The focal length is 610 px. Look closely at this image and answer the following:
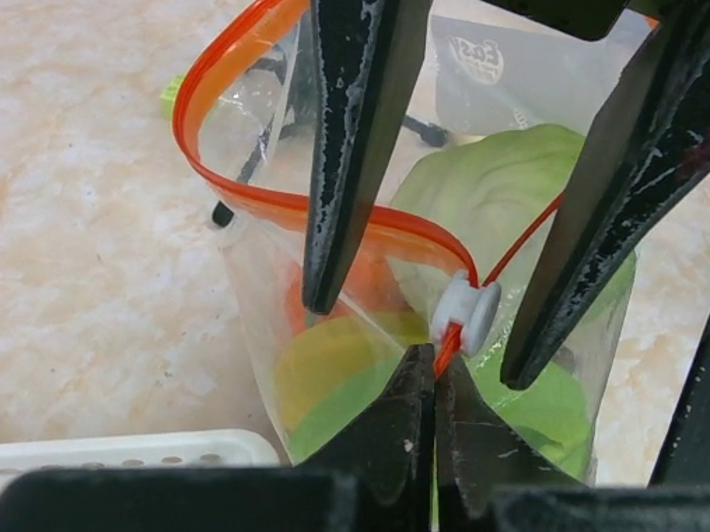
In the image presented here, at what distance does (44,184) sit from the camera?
0.449 m

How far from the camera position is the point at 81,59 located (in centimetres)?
54.6

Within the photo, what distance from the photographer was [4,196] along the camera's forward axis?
0.439 meters

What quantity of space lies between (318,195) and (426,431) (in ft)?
0.144

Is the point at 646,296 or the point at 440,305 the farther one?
the point at 646,296

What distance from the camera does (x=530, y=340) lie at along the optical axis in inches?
4.24

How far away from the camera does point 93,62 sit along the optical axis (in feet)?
1.789

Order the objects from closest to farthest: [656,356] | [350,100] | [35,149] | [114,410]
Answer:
[350,100] → [114,410] → [656,356] → [35,149]

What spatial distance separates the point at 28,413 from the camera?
0.341 m

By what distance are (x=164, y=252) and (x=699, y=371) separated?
36.3cm

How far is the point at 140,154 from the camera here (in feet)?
1.561

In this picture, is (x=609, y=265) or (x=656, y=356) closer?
(x=609, y=265)

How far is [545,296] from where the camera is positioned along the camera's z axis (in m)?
0.104

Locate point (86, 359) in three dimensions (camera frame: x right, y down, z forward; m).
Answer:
(-0.151, 0.053, 0.363)

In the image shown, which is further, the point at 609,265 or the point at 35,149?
the point at 35,149

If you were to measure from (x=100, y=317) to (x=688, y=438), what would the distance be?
363mm

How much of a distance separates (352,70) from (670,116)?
0.155ft

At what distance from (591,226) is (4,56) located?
0.576m

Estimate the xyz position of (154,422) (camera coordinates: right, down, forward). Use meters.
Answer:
(-0.107, 0.085, 0.340)

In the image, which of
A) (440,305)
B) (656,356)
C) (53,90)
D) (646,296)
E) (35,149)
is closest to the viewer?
(440,305)

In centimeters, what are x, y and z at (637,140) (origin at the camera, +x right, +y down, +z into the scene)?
(4.2, -1.9, 8.6)

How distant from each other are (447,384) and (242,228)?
1.085 feet

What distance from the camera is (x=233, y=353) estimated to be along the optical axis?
370 millimetres
